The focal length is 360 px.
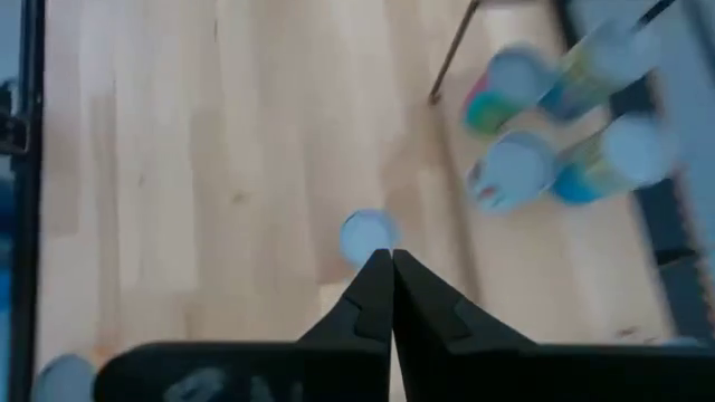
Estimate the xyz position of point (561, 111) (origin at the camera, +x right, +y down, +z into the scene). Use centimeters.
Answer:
(23.8, -10.3, 42.0)

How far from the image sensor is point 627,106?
18.88 inches

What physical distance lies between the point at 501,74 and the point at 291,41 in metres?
0.29

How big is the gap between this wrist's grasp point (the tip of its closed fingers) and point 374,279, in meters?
0.03

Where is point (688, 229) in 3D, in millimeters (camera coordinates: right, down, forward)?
(407, 37, 439)

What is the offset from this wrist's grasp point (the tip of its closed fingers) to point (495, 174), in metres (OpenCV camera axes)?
(0.121, -0.042, 0.234)

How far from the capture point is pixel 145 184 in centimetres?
46.0

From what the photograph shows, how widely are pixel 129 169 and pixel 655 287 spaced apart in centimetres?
64.6

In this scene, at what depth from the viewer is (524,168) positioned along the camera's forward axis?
34.4 cm

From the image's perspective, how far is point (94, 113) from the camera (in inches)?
18.88

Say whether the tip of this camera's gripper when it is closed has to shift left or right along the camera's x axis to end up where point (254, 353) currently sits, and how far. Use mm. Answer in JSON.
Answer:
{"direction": "left", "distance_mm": 20}

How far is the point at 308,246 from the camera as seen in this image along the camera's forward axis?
0.45 metres

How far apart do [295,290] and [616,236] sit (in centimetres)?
37.9

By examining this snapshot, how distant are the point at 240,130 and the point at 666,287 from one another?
0.56 metres

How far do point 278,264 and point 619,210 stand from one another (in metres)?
0.41

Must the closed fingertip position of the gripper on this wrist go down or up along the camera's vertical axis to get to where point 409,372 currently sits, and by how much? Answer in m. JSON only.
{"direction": "down", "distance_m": 0.023}

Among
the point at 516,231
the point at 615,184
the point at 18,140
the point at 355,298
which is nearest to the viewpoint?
the point at 355,298

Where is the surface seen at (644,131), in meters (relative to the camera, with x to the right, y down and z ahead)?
(0.270, -0.064, 0.337)

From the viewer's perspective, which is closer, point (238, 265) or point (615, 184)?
point (615, 184)

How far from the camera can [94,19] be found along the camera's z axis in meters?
0.51

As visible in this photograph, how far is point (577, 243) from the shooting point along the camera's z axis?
0.41m

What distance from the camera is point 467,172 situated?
42.1cm

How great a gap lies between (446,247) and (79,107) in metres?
0.52

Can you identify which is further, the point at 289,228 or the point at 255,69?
the point at 255,69

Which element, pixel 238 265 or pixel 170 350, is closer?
pixel 170 350

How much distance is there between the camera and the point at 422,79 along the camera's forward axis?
49.6 cm

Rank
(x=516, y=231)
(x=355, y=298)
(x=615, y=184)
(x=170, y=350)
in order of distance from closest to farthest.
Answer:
(x=170, y=350), (x=355, y=298), (x=615, y=184), (x=516, y=231)
